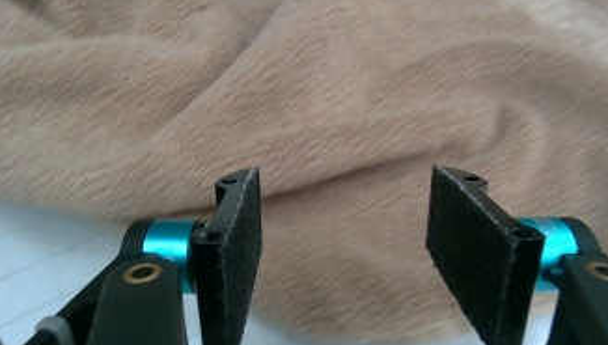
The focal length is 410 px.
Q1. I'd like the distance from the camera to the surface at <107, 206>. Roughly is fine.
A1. 15 cm.

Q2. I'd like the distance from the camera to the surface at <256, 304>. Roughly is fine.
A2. 15 cm.

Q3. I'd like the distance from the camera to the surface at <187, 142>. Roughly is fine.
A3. 16 cm.

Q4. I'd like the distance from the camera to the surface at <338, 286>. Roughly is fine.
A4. 15 cm.

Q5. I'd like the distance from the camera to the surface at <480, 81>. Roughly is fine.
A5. 22 cm.

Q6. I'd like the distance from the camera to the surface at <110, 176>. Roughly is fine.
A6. 15 cm.

